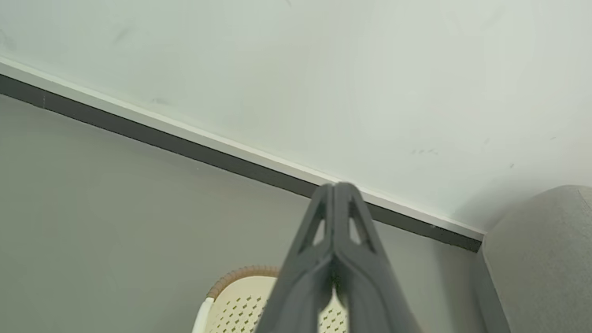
<question>How far is the laundry basket located at (231, 322) to the surface at (108, 239)?</question>
<answer>229 mm</answer>
<question>what is distance between the surface at (523, 316) and the surface at (197, 133)</question>
<answer>640 mm</answer>
<question>Okay, the surface at (312, 146) versus the laundry basket located at (231, 322): which one's closer to the camera?</question>
<answer>the laundry basket located at (231, 322)</answer>
